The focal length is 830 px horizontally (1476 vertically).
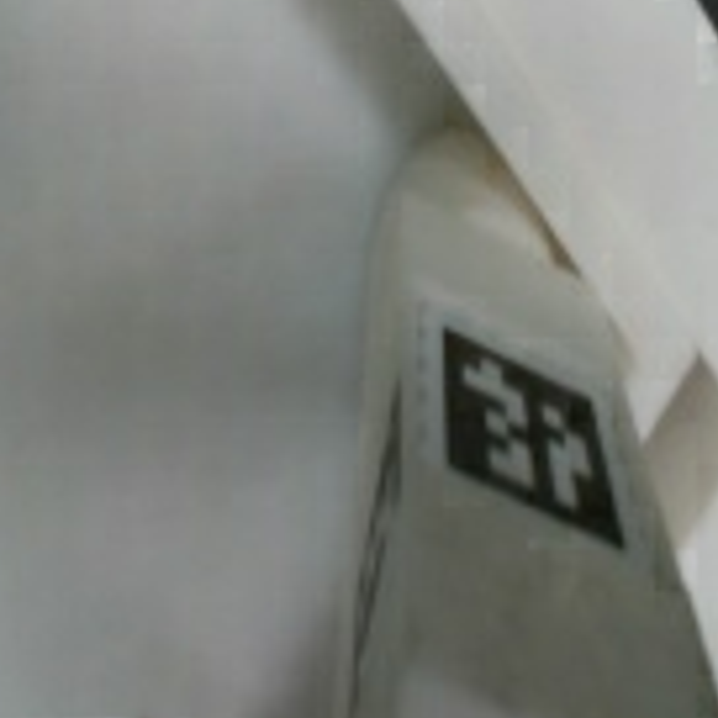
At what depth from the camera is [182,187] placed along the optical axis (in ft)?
0.506

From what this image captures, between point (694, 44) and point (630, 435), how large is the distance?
1.50 inches

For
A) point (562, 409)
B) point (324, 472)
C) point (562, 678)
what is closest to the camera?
point (562, 678)

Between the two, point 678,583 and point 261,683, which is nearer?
point 678,583

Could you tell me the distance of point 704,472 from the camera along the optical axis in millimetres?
136

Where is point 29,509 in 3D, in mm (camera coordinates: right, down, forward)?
(-64, 17, 171)

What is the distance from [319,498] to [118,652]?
0.046m

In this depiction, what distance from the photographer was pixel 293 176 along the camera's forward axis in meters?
0.153

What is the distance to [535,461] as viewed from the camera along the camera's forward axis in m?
0.091

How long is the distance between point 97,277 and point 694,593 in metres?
0.112

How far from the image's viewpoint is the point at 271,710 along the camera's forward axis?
18.1 cm

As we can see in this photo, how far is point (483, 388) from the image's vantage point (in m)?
0.097

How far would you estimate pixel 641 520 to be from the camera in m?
0.090

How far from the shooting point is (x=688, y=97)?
11.9cm

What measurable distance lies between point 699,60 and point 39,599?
13.7 centimetres

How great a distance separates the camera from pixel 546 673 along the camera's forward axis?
0.230ft

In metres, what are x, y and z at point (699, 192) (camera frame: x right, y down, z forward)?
(0.052, -0.014, 0.123)

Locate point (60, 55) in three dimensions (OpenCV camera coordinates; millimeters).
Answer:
(-51, -29, 150)

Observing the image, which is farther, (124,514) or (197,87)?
(124,514)

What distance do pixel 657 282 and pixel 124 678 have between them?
118 millimetres

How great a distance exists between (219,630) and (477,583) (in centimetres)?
11.1

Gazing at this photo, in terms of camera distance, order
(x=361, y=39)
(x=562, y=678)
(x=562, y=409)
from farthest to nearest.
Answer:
(x=361, y=39) → (x=562, y=409) → (x=562, y=678)

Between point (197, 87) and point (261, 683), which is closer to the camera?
point (197, 87)
